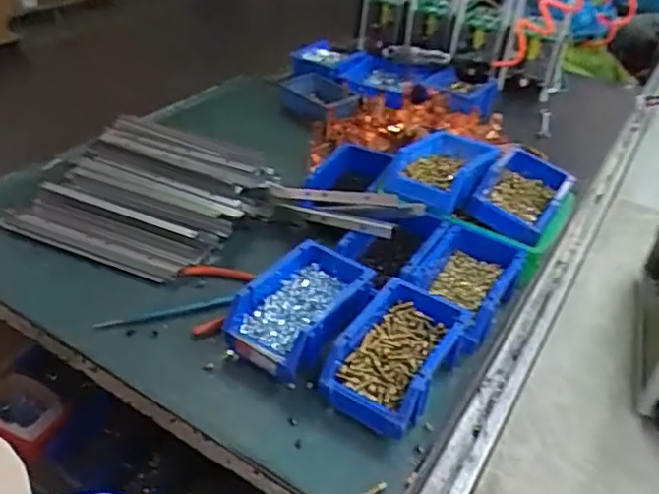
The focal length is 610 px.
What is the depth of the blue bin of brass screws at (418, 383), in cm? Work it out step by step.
Endpoints: (432, 294), (354, 420)
Actual span ≈ 16.0 cm
Span in the image = √((432 - 354)² + (420 - 294)²) = 148 px
Depth = focal length · actual span / span in the image = 610 · 16.0 / 148 = 65.9 cm
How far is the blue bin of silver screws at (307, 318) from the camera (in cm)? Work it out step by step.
Endpoints: (341, 254), (249, 362)
Actual span ≈ 16.5 cm
Span in the image = √((341 - 249)² + (362 - 254)²) = 142 px
Depth = focal length · actual span / span in the image = 610 · 16.5 / 142 = 70.9 cm
